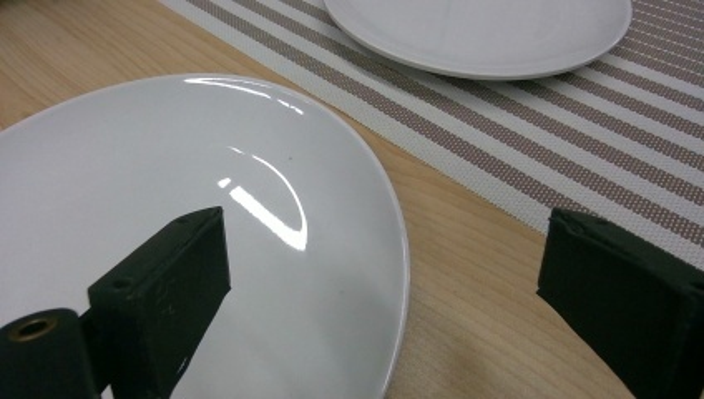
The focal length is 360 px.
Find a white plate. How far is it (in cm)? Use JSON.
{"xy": [475, 39], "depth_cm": 23.2}
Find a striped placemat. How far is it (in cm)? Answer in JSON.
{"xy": [580, 140], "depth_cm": 18.8}
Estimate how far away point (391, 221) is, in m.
0.14
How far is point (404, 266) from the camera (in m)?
0.13
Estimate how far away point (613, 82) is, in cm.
21.3
